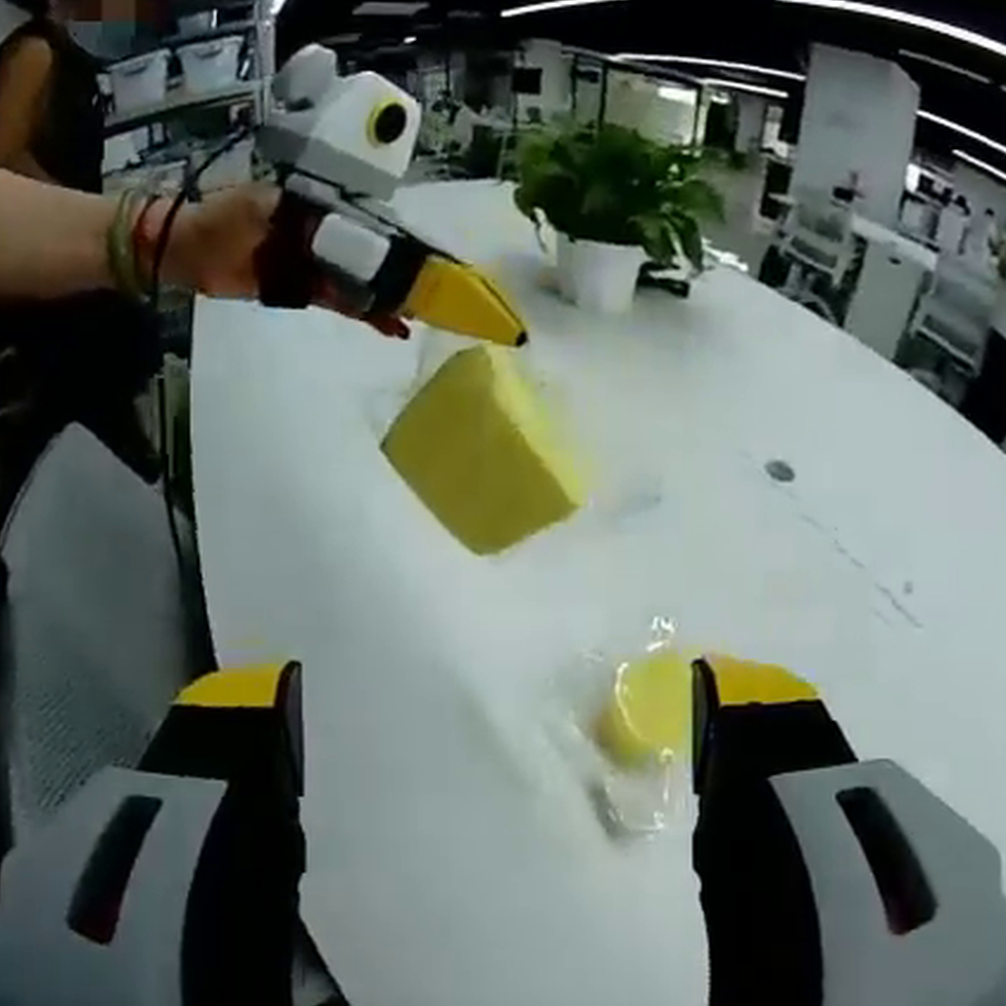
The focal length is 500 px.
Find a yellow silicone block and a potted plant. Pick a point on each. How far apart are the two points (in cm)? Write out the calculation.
Yellow silicone block: at (474, 443), depth ≈ 22.6 cm
Potted plant: at (626, 198), depth ≈ 67.1 cm
Gap in the image plane ≈ 42.5 cm
Depth gap = 67.1 - 22.6 = 44.5 cm
Straight-line distance = sqrt(gap in the image plane^2 + depth gap^2) = sqrt(42.5^2 + 44.5^2) = 61.5 cm
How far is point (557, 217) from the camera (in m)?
0.748
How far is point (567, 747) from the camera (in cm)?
29.8
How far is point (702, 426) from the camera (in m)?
0.589
